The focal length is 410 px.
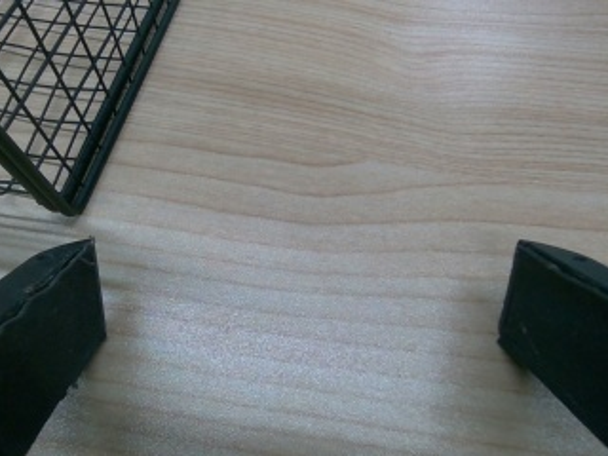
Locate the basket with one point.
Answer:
(35,122)

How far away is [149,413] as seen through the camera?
0.085 m

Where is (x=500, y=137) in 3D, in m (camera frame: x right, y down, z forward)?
(0.057, -0.026, 0.126)

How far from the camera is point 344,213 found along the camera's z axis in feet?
0.363

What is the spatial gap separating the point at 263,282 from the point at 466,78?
9.4cm

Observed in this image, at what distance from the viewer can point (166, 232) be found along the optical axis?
10.4 centimetres

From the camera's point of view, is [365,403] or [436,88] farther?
[436,88]

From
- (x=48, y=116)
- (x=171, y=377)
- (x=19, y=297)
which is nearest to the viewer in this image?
(x=19, y=297)

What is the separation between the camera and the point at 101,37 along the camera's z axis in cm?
13.4

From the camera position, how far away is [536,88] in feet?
0.449

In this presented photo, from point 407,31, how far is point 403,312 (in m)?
0.099

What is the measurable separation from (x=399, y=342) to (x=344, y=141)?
0.058 metres

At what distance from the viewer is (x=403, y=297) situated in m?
0.102

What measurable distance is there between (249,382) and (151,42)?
112mm

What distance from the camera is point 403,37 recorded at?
0.144 m

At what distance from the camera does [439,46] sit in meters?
0.143

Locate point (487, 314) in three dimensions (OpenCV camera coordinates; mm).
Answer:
(43, 20, 102)

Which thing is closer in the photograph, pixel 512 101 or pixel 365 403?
pixel 365 403
